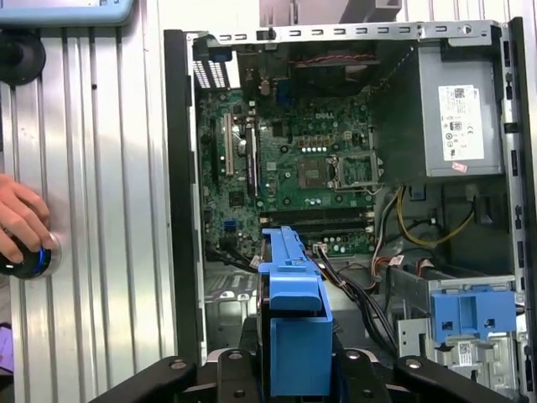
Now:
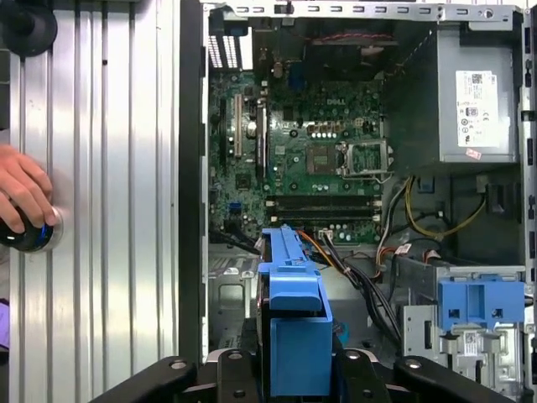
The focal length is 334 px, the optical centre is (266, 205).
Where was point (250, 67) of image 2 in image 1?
[238, 86]
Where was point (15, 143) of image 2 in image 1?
[9, 171]
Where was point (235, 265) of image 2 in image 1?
[232, 284]
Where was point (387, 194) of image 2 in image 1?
[379, 204]
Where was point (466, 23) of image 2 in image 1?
[446, 39]
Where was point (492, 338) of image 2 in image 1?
[485, 348]
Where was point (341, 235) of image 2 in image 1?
[336, 247]
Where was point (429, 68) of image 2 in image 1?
[412, 84]
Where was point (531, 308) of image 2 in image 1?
[523, 316]
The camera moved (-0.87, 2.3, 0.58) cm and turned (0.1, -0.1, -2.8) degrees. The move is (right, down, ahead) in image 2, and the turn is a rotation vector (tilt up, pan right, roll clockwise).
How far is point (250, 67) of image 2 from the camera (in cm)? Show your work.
Same point in image 1: (238, 86)
Lens distortion: small
Corrected for the turn = (238, 86) rotated by (-0.1, 0.1, 2.8) degrees = (244, 85)
Parallax in y = 85 - 67 = 18 px
Pixels from centre = 85 - 205 = -120 px
Depth = (focal length * move down - pixels from centre * move ahead) / parallax = (334 * 2.3 - (-120) * 0.58) / 18 = (768.2 - (-69.6)) / 18 = 837.8 / 18 = 46.5 cm
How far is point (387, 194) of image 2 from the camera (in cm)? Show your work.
Same point in image 1: (379, 204)
Lens distortion: small
Corrected for the turn = (379, 204) rotated by (-0.1, 0.1, 2.8) degrees = (380, 210)
Parallax in y = 210 - 194 = 16 px
Pixels from centre = 210 - 205 = 5 px
Depth = (focal length * move down - pixels from centre * move ahead) / parallax = (334 * 2.3 - 5 * 0.58) / 16 = (768.2 - 2.9) / 16 = 765.3 / 16 = 47.8 cm
